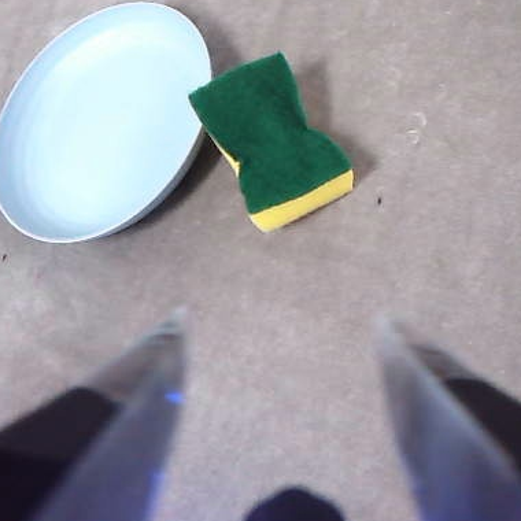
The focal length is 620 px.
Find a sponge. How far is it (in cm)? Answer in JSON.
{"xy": [291, 170], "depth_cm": 36.8}
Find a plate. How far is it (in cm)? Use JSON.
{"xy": [99, 126], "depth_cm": 48.3}
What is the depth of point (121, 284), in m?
0.430
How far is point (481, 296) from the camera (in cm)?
33.0
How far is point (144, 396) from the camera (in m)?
0.100
